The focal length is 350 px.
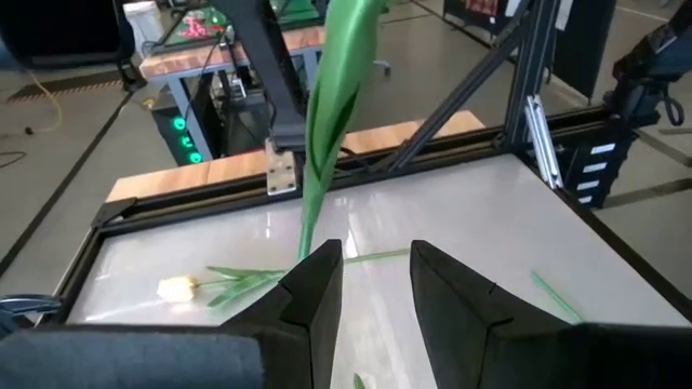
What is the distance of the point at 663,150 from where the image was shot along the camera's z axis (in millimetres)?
1894

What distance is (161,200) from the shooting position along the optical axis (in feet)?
2.024

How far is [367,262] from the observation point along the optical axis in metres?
0.478

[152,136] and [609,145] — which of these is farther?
[152,136]

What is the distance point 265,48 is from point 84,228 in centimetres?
219.4

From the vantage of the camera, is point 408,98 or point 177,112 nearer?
point 177,112

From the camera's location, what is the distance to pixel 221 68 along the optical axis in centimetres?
143.7

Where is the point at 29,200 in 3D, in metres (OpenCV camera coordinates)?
(-2.123, 0.020, 2.309)

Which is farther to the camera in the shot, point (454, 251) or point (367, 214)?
point (367, 214)

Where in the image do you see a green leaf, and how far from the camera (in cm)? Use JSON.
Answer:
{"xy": [330, 98], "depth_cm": 9.5}

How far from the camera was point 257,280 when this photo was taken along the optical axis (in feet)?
1.537

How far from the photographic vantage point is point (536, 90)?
555mm

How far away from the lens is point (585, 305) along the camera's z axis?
39.4 centimetres

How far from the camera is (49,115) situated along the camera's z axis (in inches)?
133.82

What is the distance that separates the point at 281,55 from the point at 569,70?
2.621 m

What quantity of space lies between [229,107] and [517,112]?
7.070 ft

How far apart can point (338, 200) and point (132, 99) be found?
3729 millimetres

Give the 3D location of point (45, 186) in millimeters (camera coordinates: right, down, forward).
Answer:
(-2110, -77, 2418)
